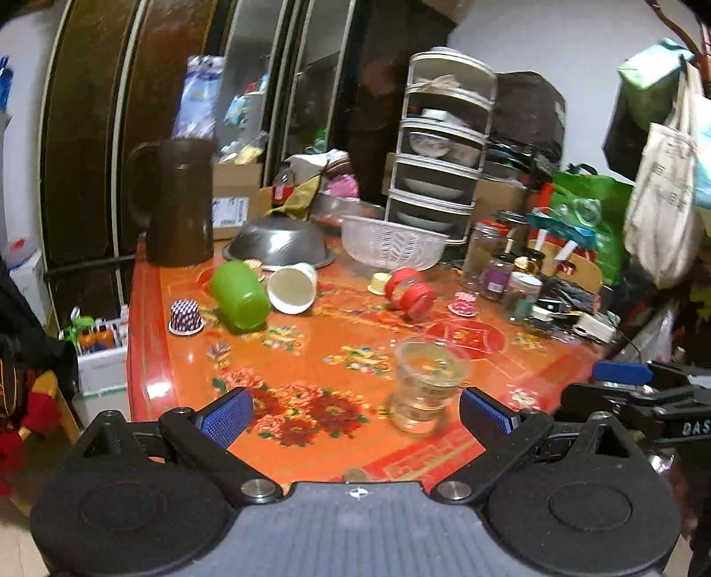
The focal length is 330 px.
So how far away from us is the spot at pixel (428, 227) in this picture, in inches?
33.7
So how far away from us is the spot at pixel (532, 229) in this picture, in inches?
42.7
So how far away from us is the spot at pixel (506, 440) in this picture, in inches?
3.1
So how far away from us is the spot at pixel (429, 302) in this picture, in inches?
20.1
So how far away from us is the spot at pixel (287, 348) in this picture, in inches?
16.0
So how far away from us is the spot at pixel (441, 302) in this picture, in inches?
24.3
